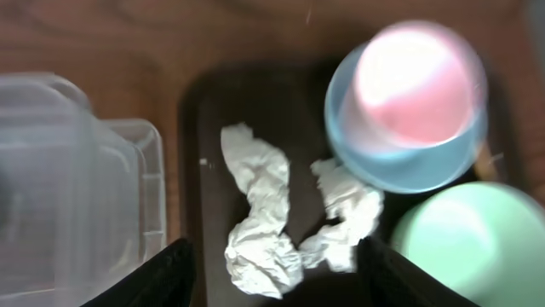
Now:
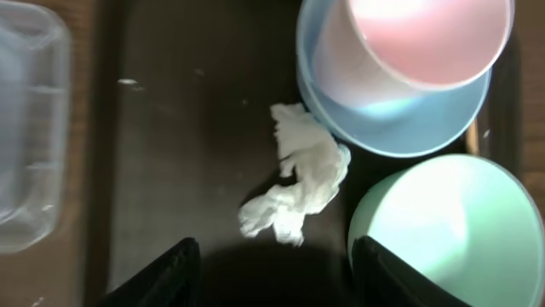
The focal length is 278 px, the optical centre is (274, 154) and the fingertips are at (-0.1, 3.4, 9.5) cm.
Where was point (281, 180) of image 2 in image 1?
[328, 221]
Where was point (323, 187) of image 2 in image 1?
[362, 222]
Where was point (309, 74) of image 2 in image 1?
[338, 136]
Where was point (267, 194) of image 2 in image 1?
[318, 233]
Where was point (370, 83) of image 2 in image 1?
[382, 143]
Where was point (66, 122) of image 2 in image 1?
[164, 198]
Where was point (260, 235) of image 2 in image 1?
[317, 268]
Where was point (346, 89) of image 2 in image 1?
[366, 146]
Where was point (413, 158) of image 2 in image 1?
[427, 192]
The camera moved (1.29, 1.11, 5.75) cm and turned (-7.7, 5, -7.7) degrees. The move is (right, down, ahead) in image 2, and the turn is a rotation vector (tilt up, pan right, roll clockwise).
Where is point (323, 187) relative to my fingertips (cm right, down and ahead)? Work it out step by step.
In image 1: (362, 222)
Lens distortion: small
With the camera's turn undone = (362, 222) rotated by (7.7, -5, 7.7) degrees = (327, 191)
Disparity in x = 327 - 323 = 4 px, too small to triangulate
Depth by eye ≈ 15.3 cm
Right of the camera = (x - centre x) × depth / focal length = (323 - 274) × 15.3 / 278 = 2.7 cm
Down from the camera = (y - centre y) × depth / focal length = (187 - 154) × 15.3 / 278 = 1.8 cm
Offset = (right, down, depth) - fingertips = (2.7, 1.8, 15.3) - (-0.1, 3.4, 9.5) = (2.8, -1.6, 5.8) cm
Is that point where the fingertips would close? no
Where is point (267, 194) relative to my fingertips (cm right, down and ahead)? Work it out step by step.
In image 1: (318, 233)
Lens distortion: small
With the camera's turn undone = (318, 233) rotated by (7.7, -5, 7.7) degrees = (284, 197)
Disparity in x = 284 - 267 = 17 px
Pixels from centre = 284 - 274 = 10 px
Depth = (focal length × move right - pixels from centre × move ahead) / disparity = (278 × 1.29 - 10 × 5.75) / 17 = (358.62 - 57.5) / 17 = 301.12 / 17 = 17.7 cm
Right of the camera = (x - centre x) × depth / focal length = (267 - 274) × 17.7 / 278 = -0.4 cm
Down from the camera = (y - centre y) × depth / focal length = (194 - 154) × 17.7 / 278 = 2.5 cm
Offset = (right, down, depth) - fingertips = (-0.4, 2.5, 17.7) - (-0.1, 3.4, 9.5) = (-0.3, -0.9, 8.2) cm
Is that point where the fingertips would close? no
